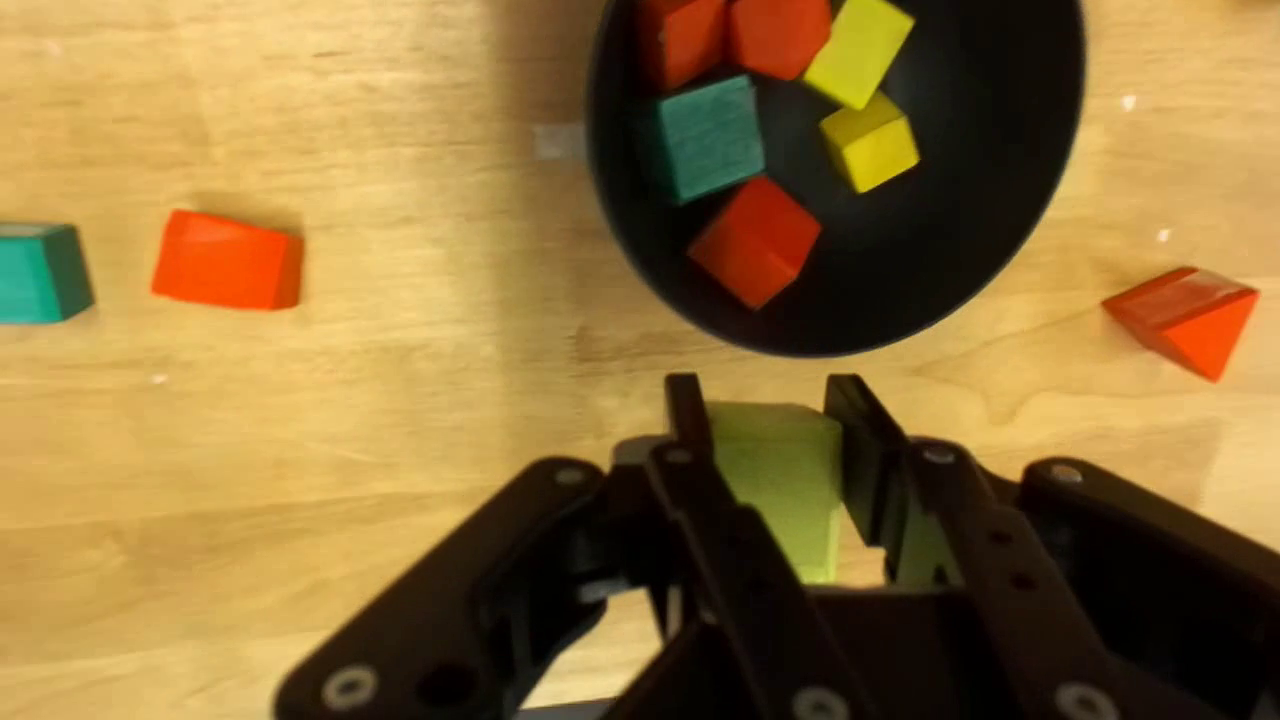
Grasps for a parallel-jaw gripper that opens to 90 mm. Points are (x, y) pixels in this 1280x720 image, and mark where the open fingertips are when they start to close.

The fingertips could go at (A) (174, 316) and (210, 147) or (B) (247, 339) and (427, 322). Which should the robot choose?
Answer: A

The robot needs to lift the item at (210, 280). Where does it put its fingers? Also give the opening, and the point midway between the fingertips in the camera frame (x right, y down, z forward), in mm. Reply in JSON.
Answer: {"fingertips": [[147, 265], [338, 240]], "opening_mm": 72, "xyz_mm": [-156, -43, 286]}

